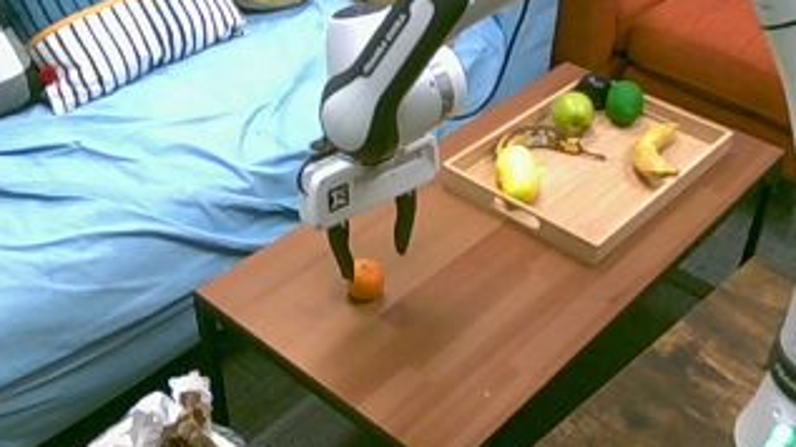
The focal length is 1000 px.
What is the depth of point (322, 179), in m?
1.179
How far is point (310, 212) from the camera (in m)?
1.193
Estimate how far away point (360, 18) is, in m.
1.121
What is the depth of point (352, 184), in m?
1.216
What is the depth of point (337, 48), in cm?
113.7
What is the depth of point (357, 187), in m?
1.219
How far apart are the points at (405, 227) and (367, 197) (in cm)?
9.5
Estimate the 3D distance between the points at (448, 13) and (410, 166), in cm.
35.4
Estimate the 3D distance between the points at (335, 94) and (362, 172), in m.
0.191
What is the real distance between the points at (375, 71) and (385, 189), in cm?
27.2
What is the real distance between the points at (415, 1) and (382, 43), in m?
0.059
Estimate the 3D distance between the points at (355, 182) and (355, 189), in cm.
0.9
